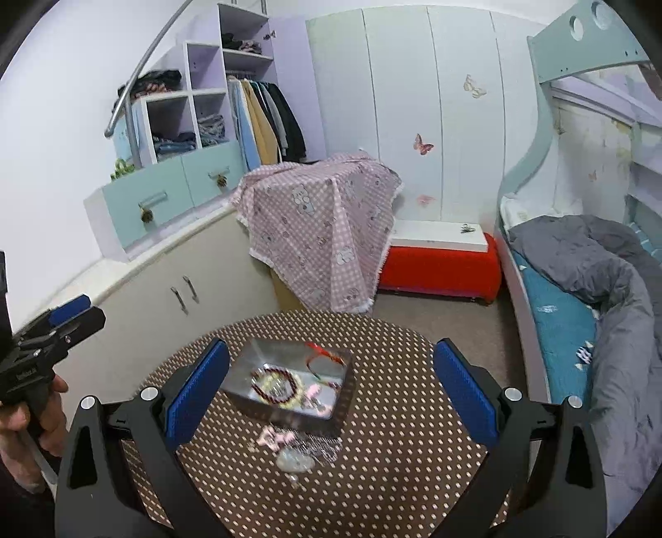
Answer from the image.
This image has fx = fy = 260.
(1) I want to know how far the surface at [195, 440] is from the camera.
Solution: 25 centimetres
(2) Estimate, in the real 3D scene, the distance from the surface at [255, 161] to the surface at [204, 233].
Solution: 48 centimetres
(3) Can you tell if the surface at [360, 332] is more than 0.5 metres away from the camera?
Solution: no
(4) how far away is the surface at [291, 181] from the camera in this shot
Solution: 100 centimetres
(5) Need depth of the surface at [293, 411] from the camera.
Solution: 23 centimetres
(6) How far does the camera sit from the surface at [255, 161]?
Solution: 116 centimetres
